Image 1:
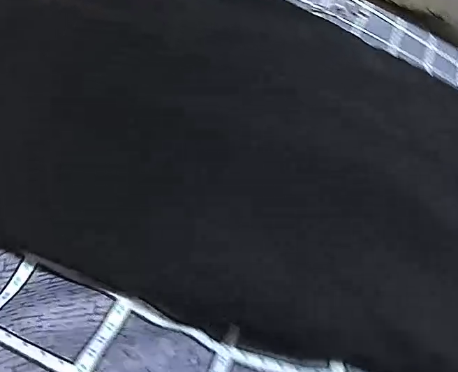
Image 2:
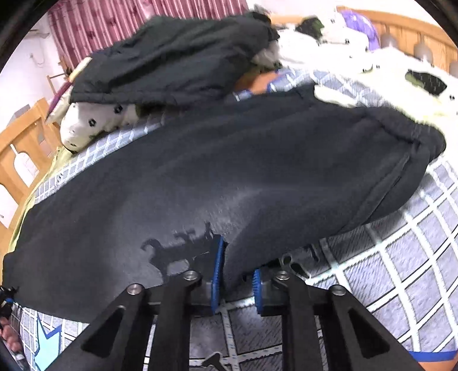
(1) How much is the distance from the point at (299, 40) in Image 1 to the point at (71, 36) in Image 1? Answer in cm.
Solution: 17.9
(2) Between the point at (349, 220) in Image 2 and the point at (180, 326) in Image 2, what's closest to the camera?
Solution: point at (180, 326) in Image 2
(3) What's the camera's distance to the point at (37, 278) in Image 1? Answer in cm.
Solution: 14.3
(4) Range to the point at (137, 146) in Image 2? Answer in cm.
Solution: 29.3
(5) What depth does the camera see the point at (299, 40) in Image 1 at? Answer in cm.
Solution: 32.5
